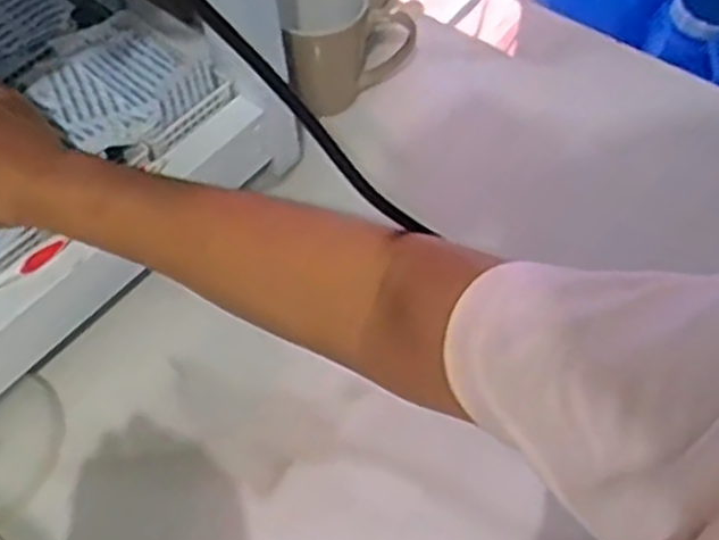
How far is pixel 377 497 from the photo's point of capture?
538 millimetres

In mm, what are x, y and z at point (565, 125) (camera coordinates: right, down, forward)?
(176, -124, 722)

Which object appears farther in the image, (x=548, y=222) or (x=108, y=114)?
(x=548, y=222)

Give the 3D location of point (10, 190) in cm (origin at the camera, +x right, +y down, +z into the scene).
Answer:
(-19.4, -4.5, 47.4)

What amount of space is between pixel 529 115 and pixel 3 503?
48.9 centimetres

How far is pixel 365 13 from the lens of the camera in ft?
2.05

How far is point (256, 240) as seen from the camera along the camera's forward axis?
0.43 m

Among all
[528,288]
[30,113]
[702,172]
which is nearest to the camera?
[528,288]

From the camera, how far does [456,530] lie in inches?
20.45

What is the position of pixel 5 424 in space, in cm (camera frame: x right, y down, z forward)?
(-22.7, 9.7, 56.1)

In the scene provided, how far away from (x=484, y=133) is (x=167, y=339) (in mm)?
315

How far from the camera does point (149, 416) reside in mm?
565

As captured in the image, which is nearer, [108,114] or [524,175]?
[108,114]

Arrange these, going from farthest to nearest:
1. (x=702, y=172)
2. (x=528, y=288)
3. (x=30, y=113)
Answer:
(x=702, y=172), (x=30, y=113), (x=528, y=288)

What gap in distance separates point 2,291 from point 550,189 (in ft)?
1.44

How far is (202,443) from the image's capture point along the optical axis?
0.56 m

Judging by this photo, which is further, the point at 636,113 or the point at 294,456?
the point at 636,113

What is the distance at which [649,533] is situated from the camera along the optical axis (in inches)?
11.36

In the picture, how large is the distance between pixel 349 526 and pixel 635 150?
39.8 cm

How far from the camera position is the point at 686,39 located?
1536 mm

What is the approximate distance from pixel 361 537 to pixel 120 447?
0.16 meters

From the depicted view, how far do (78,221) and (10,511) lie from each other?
19.5cm

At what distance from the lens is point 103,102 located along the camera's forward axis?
1.875ft
